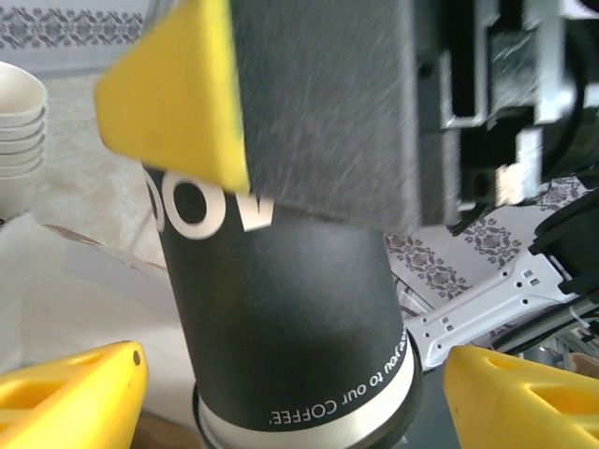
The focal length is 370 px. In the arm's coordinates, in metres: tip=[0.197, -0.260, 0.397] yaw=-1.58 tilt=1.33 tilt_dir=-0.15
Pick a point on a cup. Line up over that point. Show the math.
Cup: at (23, 94)
Going straight down, the gripper lands at: (276, 378)
Offset right in the picture ≈ -0.211 m
Offset up in the picture ≈ 0.322 m
Picture right, in the arm's axes = (cos(yaw), sin(yaw)) = (cos(-1.58), sin(-1.58)) = (-0.009, -1.000)
Picture up, in the arm's axes = (-sin(yaw), cos(yaw)) = (1.000, -0.009)
Move = offset right × picture right + offset up × picture up = -0.211 × (-0.009, -1.000) + 0.322 × (1.000, -0.009) = (0.324, 0.208) m
Goal = tip + move = (0.197, -0.260) + (0.324, 0.208) = (0.521, -0.052) m
Length of the move = √(0.324² + 0.208²) = 0.385 m
Lined up before the move (within 0.02 m)? 0.385 ≥ 0.02, so no
